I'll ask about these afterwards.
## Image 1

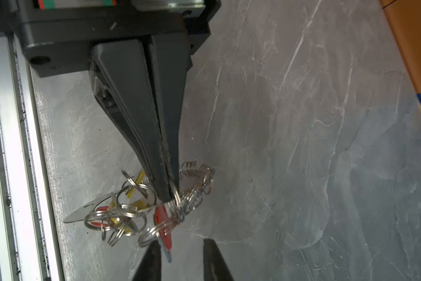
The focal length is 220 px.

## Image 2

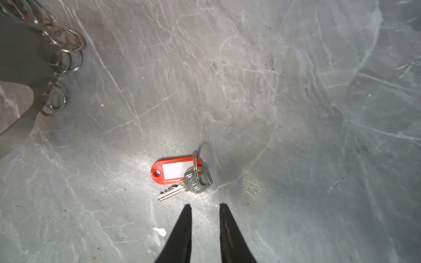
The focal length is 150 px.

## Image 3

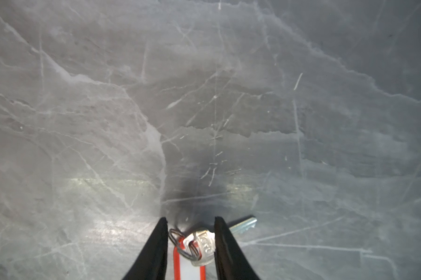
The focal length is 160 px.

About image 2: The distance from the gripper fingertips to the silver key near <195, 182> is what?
4.5 cm
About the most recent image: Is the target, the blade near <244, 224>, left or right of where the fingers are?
right
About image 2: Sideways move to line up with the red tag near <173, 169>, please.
left: 2.8 cm
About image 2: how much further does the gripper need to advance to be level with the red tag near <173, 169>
4.5 cm
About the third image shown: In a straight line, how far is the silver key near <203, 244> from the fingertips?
3.0 cm
